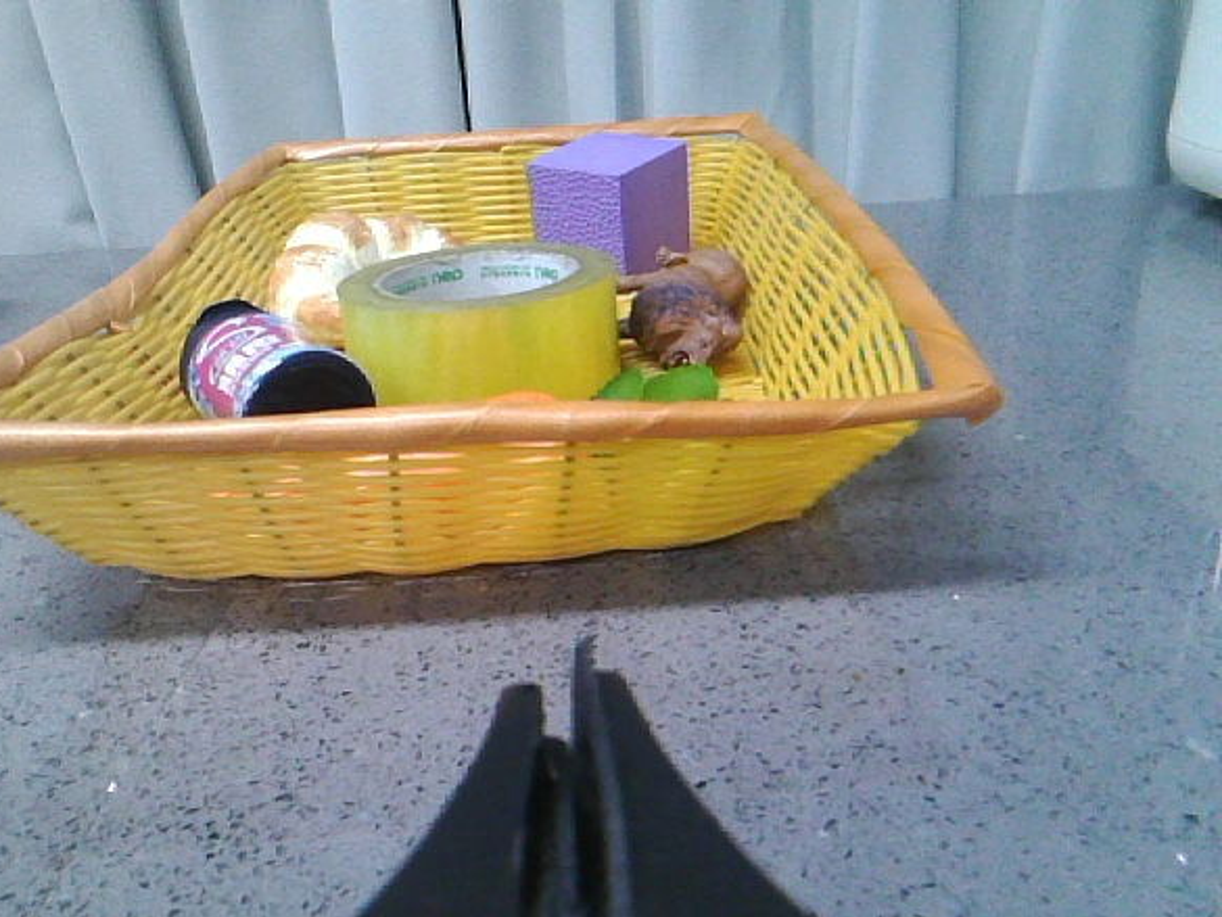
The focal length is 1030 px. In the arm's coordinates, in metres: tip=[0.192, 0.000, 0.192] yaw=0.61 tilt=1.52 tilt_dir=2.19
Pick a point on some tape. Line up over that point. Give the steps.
Tape: at (481, 320)
Going straight down, the gripper lands: below the picture
Gap right in the picture: about -0.030 m
Gap up in the picture: about 0.258 m
Picture right, in the arm's axes = (cos(yaw), sin(yaw)) = (cos(0.61), sin(0.61)) = (0.820, 0.573)
Picture up, in the arm's axes = (-sin(yaw), cos(yaw)) = (-0.573, 0.820)
Move = gap right * picture right + gap up * picture up = -0.030 * (0.820, 0.573) + 0.258 * (-0.573, 0.820) = (-0.172, 0.194) m
Target = tip + move = (0.192, 0.000) + (-0.172, 0.194) = (0.020, 0.194) m
Length of the move = sqrt((-0.172)^2 + 0.194^2) = 0.259 m
Lined up before the move (within 0.02 m)? 0.259 >= 0.02, so no
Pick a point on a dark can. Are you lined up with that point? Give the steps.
Dark can: at (260, 366)
Going straight down, the gripper lands: below the picture
Gap right in the picture: about -0.101 m
Gap up in the picture: about 0.228 m
Picture right, in the arm's axes = (cos(yaw), sin(yaw)) = (cos(0.61), sin(0.61)) = (0.820, 0.573)
Picture up, in the arm's axes = (-sin(yaw), cos(yaw)) = (-0.573, 0.820)
Move = gap right * picture right + gap up * picture up = -0.101 * (0.820, 0.573) + 0.228 * (-0.573, 0.820) = (-0.213, 0.129) m
Target = tip + move = (0.192, 0.000) + (-0.213, 0.129) = (-0.021, 0.129) m
Length of the move = sqrt((-0.213)^2 + 0.129^2) = 0.249 m
Lined up (within 0.02 m)? 0.249 >= 0.02, so no
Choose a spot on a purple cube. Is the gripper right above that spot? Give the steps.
Purple cube: at (613, 197)
Going straight down, the gripper lands: below the picture
Gap right in the picture: about 0.025 m
Gap up in the picture: about 0.413 m
Picture right, in the arm's axes = (cos(yaw), sin(yaw)) = (cos(0.61), sin(0.61)) = (0.820, 0.573)
Picture up, in the arm's axes = (-sin(yaw), cos(yaw)) = (-0.573, 0.820)
Move = gap right * picture right + gap up * picture up = 0.025 * (0.820, 0.573) + 0.413 * (-0.573, 0.820) = (-0.216, 0.353) m
Target = tip + move = (0.192, 0.000) + (-0.216, 0.353) = (-0.024, 0.353) m
Length of the move = sqrt((-0.216)^2 + 0.353^2) = 0.414 m
Lined up (within 0.02 m)? 0.414 >= 0.02, so no
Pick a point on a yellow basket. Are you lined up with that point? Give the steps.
Yellow basket: at (408, 489)
Going straight down, the gripper lands: below the picture
Gap right in the picture: about -0.043 m
Gap up in the picture: about 0.150 m
Picture right, in the arm's axes = (cos(yaw), sin(yaw)) = (cos(0.61), sin(0.61)) = (0.820, 0.573)
Picture up, in the arm's axes = (-sin(yaw), cos(yaw)) = (-0.573, 0.820)
Move = gap right * picture right + gap up * picture up = -0.043 * (0.820, 0.573) + 0.150 * (-0.573, 0.820) = (-0.121, 0.098) m
Target = tip + move = (0.192, 0.000) + (-0.121, 0.098) = (0.071, 0.098) m
Length of the move = sqrt((-0.121)^2 + 0.098^2) = 0.156 m
Lined up (within 0.02 m)? 0.156 >= 0.02, so no
